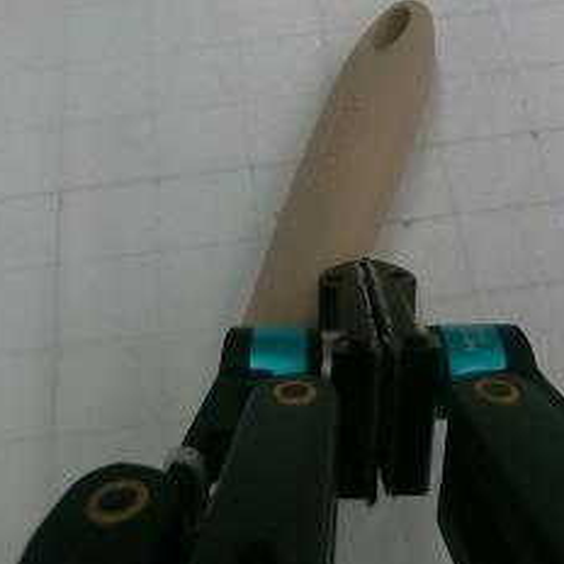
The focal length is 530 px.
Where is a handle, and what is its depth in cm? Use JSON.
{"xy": [361, 139], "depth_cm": 9.6}
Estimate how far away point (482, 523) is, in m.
0.063
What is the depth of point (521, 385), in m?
0.067
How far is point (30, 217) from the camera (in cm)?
12.8
